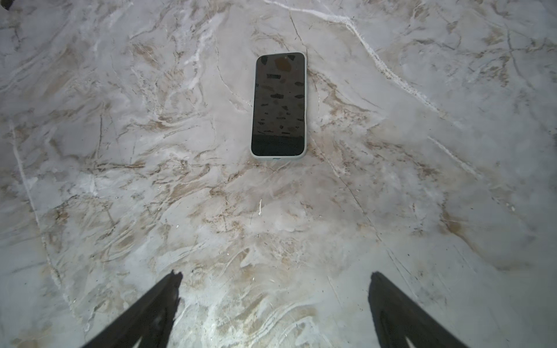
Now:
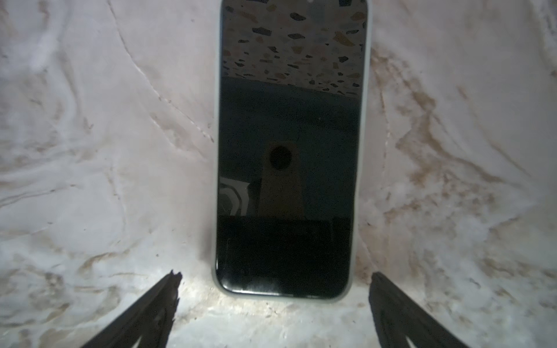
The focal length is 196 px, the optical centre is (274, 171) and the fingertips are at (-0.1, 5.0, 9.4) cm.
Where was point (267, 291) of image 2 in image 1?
[271, 154]
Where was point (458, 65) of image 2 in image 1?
[343, 73]
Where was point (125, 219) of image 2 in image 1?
[215, 136]
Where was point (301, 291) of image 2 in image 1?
[285, 153]
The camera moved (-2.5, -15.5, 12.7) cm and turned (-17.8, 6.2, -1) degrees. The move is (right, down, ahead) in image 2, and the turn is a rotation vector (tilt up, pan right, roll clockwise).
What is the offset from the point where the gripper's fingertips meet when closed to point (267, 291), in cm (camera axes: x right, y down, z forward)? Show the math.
Match in image 1: (271, 154)
Lens distortion: small
With the camera's turn undone = (271, 154) rotated by (17.8, -6.2, 1) degrees = (249, 88)
Disparity in y = 88 − 291 = -203 px
Pixels from centre = 88 − 171 = -83 px
Depth = (focal length × move down − pixels from centre × move ahead) ÷ disparity = (196 × (-15.5) − (-83) × 12.7) ÷ (-203) = (-3038 − (-1054.1)) ÷ (-203) = -1983.9 ÷ (-203) = 9.8 cm
Right of the camera ≈ -0.4 cm
Down from the camera ≈ 5.6 cm
From the fingertips = (right, down, depth) − fingertips = (-0.4, 5.6, 9.8) − (-0.1, 5.0, 9.4) = (-0.3, 0.6, 0.4) cm
Would closing now pinch that exact spot? yes
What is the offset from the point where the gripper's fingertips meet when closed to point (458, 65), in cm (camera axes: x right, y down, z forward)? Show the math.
Match in image 1: (343, 73)
Lens distortion: small
With the camera's turn undone = (343, 73) rotated by (17.8, -6.2, 1) degrees = (336, -13)
Disparity in x = 336 − 458 = -122 px
Pixels from centre = 336 − 274 = 62 px
Depth = (focal length × move right − pixels from centre × move ahead) ÷ disparity = (196 × (-2.5) − 62 × 12.7) ÷ (-122) = (-490 − 787.4) ÷ (-122) = -1277.4 ÷ (-122) = 10.5 cm
Right of the camera ≈ 9.9 cm
Down from the camera ≈ -5.4 cm
From the fingertips = (right, down, depth) − fingertips = (9.9, -5.4, 10.5) − (-0.1, 5.0, 9.4) = (10.0, -10.4, 1.1) cm
Would closing now pinch that exact spot? no
